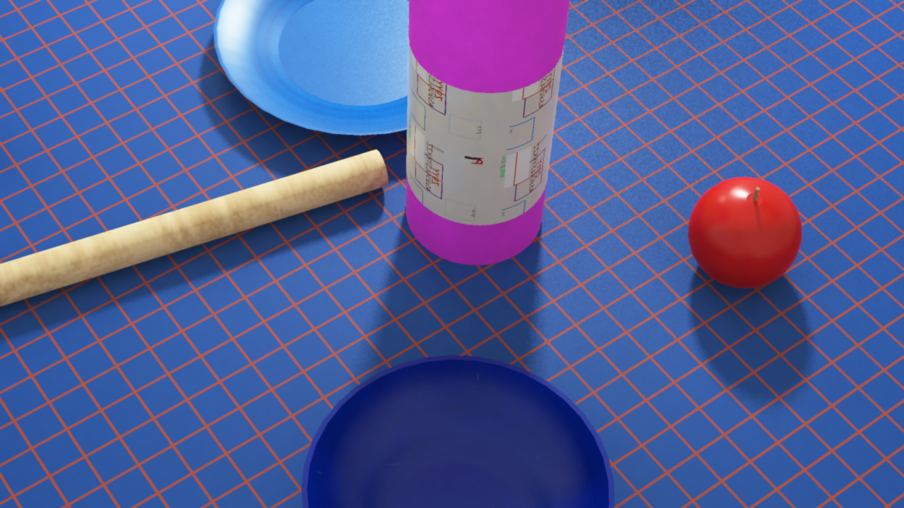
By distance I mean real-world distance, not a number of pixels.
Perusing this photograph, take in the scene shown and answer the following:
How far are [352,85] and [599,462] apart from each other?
34.7 cm

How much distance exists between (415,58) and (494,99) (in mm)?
51

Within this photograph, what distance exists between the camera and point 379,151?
1.010m

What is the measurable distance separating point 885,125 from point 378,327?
1.261ft

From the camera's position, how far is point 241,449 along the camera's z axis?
0.867 metres

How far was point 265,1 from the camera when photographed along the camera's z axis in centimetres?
107.7

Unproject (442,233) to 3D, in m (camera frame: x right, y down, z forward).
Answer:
(-0.006, -0.012, 0.938)

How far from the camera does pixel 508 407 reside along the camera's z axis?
0.865m

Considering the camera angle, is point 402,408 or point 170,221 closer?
point 402,408

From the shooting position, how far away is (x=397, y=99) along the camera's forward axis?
1033 millimetres

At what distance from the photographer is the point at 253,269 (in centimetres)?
94.6

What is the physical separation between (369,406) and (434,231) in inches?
5.42

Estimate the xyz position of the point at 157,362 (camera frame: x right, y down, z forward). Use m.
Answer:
(-0.174, 0.064, 0.902)

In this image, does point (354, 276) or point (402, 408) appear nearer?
point (402, 408)

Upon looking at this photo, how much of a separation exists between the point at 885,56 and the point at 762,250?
257 millimetres

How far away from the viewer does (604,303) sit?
93.9 cm

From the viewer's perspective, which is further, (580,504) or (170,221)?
(170,221)

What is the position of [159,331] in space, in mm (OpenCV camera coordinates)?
(-176, 47, 915)

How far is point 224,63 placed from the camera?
3.360ft

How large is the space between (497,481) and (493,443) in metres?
0.023

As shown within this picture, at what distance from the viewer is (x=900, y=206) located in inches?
39.19
